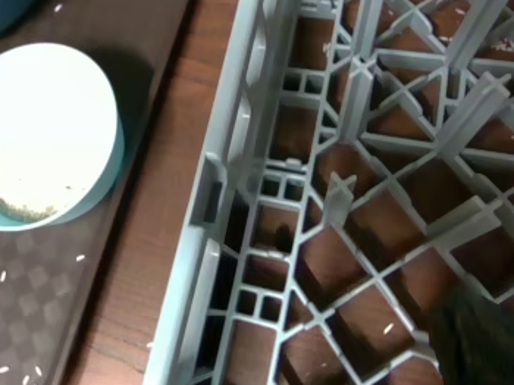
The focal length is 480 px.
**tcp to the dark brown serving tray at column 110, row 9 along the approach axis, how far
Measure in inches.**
11.8 inches

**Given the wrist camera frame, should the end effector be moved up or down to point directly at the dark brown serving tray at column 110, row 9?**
Up

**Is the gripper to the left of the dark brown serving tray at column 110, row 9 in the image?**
No

